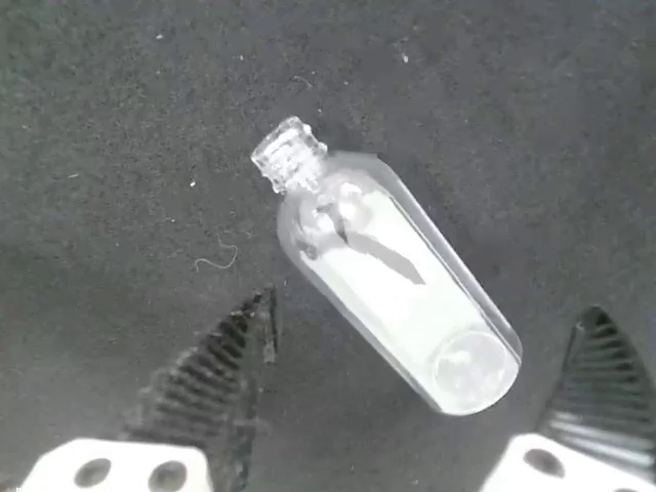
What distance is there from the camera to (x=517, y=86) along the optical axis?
0.152 metres

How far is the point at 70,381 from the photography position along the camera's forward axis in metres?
0.192

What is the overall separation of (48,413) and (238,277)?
0.347 ft

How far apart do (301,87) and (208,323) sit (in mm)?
98

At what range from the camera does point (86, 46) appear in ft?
0.452

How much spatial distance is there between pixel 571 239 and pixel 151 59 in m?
0.162

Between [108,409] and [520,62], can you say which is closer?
[520,62]

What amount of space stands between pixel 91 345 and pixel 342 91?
5.41 inches

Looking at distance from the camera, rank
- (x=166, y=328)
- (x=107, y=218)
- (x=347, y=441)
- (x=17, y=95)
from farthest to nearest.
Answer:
1. (x=347, y=441)
2. (x=166, y=328)
3. (x=107, y=218)
4. (x=17, y=95)

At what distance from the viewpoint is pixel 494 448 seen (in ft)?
0.764

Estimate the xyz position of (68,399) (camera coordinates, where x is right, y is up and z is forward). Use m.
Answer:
(-0.107, -0.067, 0.197)

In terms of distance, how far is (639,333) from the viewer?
20.2 centimetres

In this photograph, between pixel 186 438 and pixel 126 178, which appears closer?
pixel 186 438

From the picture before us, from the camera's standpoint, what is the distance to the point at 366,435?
224 mm

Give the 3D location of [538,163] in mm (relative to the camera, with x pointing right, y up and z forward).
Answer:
(76, 27, 165)

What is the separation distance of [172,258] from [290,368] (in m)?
0.071

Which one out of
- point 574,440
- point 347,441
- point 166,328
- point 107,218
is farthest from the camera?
point 347,441

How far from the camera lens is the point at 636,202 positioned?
0.173 metres

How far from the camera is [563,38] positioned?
146mm

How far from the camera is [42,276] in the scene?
17.0cm

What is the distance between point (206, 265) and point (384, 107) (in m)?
0.086

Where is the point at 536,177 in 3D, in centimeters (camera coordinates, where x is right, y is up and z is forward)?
(7.7, 2.2, 16.7)
